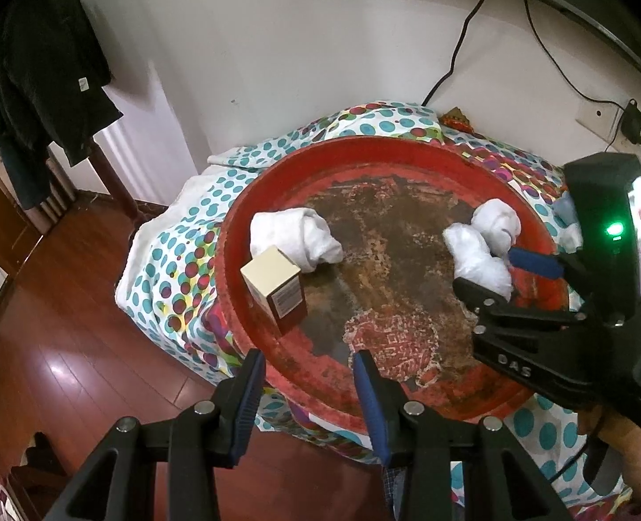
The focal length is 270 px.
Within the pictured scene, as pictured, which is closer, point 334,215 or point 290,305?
point 290,305

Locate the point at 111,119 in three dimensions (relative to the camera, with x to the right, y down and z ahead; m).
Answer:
(-0.582, -0.419, 0.519)

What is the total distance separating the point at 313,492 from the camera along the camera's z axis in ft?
1.753

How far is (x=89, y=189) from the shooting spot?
1476 mm

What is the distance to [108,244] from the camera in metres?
1.173

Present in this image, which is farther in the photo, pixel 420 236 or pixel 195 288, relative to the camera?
pixel 195 288

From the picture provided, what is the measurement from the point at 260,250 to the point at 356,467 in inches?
27.18

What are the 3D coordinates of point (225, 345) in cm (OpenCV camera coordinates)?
(-8.2, 7.4, 21.8)

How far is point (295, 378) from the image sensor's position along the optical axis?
18.0 cm

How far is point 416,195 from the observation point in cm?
29.5

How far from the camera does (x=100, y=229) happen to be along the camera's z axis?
1.267 meters

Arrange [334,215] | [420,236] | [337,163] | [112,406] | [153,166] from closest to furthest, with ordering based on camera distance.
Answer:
[420,236]
[334,215]
[337,163]
[112,406]
[153,166]

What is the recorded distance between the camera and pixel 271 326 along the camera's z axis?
205 mm

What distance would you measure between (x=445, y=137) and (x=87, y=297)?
1533 mm

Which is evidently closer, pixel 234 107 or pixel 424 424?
pixel 424 424

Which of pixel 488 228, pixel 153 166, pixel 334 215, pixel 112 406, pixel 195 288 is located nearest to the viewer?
pixel 488 228

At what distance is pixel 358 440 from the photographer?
0.525ft

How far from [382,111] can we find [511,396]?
0.414m

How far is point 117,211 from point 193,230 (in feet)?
4.681

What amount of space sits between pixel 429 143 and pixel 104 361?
123.5 cm

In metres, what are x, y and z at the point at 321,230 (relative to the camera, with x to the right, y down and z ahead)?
(0.001, -0.022, 0.202)

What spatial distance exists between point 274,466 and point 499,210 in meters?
0.779

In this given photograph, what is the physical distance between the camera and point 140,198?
3.977 ft
